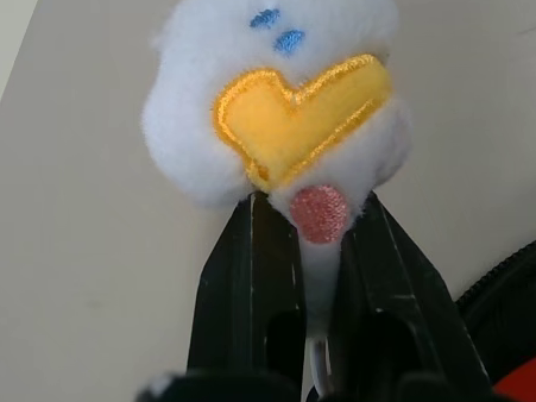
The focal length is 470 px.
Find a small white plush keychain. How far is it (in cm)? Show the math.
Pixel: (273, 99)
Opposite edges: (158, 75), (387, 179)
Span in the image = √((387 - 158)² + (179 - 75)²) = 252 px
Physical span ≈ 4.2 cm
Distance from the camera = focal length × physical span / span in the image = 470 × 4.2 / 252 = 7.8 cm
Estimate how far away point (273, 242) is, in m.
0.068
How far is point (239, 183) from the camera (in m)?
0.077
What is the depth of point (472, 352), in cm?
6.0
